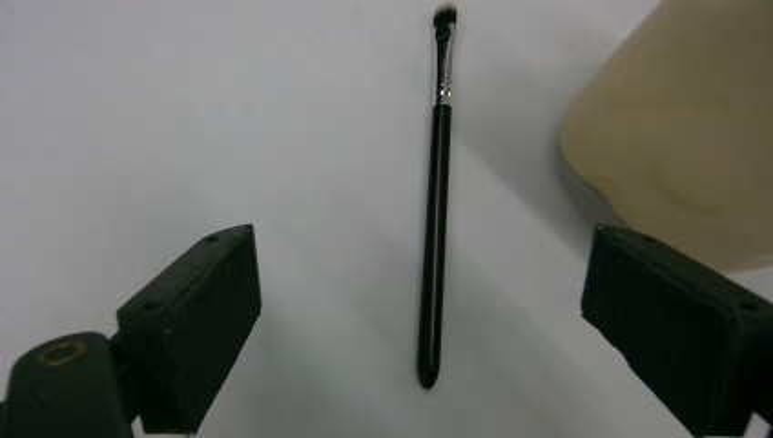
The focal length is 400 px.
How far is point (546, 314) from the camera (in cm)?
14.0
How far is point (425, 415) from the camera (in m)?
0.127
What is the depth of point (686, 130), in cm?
10.4
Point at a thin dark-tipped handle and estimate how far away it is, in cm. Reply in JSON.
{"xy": [431, 323], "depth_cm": 13.4}
